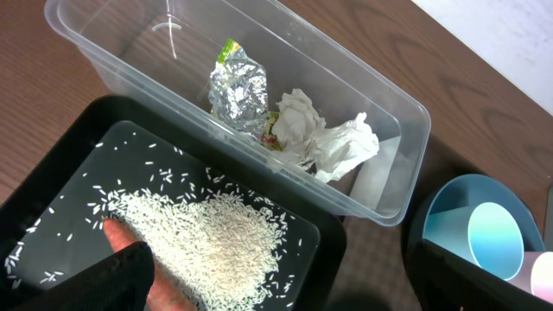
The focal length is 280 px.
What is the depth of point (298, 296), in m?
0.292
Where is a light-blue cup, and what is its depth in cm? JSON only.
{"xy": [479, 225], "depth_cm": 31.0}
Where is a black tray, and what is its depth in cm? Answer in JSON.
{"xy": [117, 123], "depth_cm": 27.1}
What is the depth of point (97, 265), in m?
0.073
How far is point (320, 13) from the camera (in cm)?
39.6
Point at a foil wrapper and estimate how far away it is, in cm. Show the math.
Position in the image: (238, 74)
Edge pixels: (211, 74), (267, 100)
Size in pixels = √((267 - 211)² + (100 - 74)²) = 62 px
True size ≈ 6.3 cm
Distance = focal length · true size / size in pixels = 280 · 6.3 / 62 = 28.5 cm
